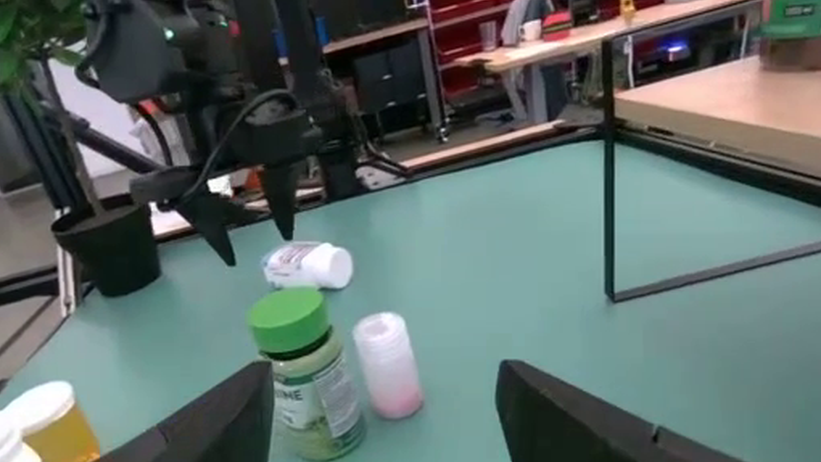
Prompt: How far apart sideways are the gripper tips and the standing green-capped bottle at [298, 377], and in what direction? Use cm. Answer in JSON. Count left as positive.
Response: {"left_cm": 3.0}

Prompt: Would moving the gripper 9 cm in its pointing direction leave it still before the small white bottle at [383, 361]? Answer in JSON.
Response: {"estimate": true}

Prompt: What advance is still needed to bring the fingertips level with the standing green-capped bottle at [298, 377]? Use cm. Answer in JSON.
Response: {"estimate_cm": 15.4}

